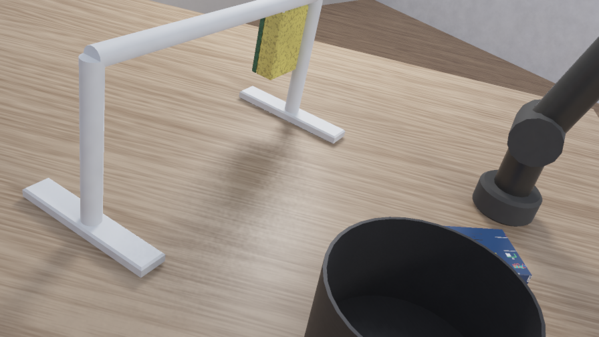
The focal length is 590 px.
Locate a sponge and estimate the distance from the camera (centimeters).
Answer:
[279,43], 70.2 centimeters

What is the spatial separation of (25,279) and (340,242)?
267 millimetres

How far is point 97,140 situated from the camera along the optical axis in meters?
0.499

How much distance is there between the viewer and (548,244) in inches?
27.14

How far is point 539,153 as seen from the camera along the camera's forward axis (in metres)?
0.651

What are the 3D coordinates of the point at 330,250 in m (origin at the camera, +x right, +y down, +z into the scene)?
(0.024, 0.063, 0.456)

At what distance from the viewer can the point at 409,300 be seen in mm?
557

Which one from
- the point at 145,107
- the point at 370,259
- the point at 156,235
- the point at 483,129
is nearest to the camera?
the point at 370,259

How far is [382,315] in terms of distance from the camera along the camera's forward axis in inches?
21.11

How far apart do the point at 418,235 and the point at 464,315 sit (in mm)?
85

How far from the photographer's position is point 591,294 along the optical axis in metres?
0.627

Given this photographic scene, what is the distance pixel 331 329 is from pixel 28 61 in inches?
24.35

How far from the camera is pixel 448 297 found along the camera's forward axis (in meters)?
0.535

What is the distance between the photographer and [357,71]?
1.011 meters

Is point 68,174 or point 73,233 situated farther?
point 68,174

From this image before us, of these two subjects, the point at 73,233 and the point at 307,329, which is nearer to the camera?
the point at 307,329

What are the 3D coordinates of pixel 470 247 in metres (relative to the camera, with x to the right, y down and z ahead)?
(0.147, 0.068, 0.506)

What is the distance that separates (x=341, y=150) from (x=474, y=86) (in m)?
0.401
